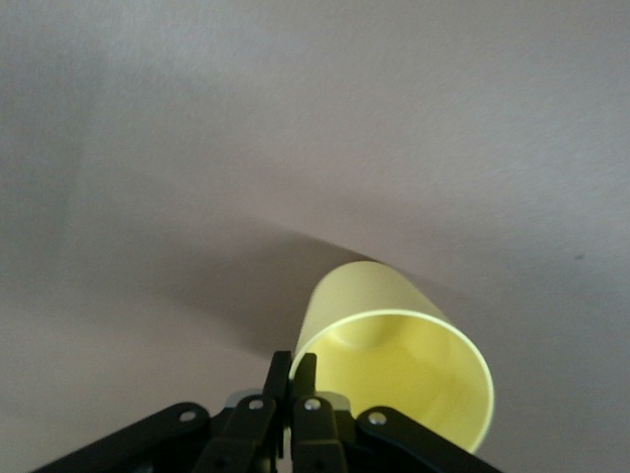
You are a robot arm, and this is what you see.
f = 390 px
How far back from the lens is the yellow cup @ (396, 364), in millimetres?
~200 mm
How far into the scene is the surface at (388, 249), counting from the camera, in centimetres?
~20.4 cm
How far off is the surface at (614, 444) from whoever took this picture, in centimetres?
~22.7 cm
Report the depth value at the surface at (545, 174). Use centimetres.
~19.0 cm
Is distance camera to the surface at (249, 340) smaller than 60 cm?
Yes
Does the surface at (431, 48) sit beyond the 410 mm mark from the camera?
No
